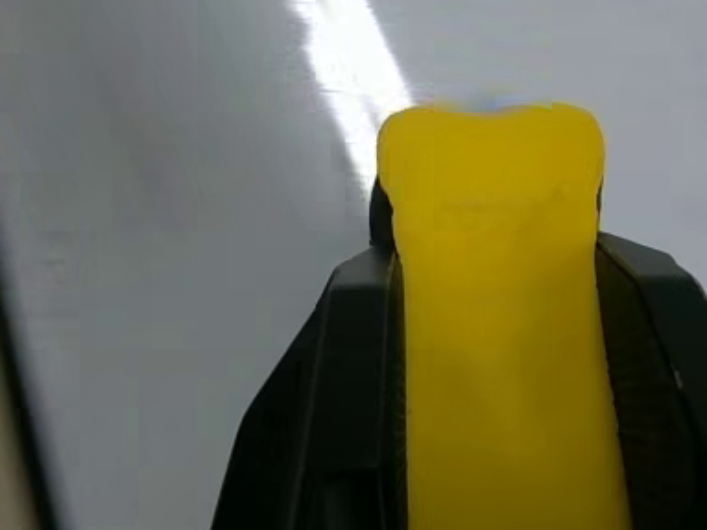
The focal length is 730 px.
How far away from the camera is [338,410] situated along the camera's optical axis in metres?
0.066

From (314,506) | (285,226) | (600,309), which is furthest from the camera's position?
(285,226)

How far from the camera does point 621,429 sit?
0.258ft

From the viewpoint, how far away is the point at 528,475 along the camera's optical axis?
79 millimetres

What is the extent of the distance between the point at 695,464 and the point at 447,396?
2.9 centimetres

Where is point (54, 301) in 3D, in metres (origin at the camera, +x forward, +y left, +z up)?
(0.119, 0.046, -0.006)

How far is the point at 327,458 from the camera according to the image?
63mm

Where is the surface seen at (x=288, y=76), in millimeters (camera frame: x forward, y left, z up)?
(129, 11, 34)

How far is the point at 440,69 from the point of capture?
13.0cm

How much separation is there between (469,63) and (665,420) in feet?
0.271

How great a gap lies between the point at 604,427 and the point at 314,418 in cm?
3.4

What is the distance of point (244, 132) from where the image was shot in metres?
0.126

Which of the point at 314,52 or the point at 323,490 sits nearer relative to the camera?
the point at 323,490

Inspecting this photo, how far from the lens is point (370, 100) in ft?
0.421

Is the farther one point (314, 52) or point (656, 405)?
point (314, 52)

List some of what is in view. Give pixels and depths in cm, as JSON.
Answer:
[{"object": "eraser", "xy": [503, 368], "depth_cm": 8.3}]

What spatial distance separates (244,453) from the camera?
0.067 m
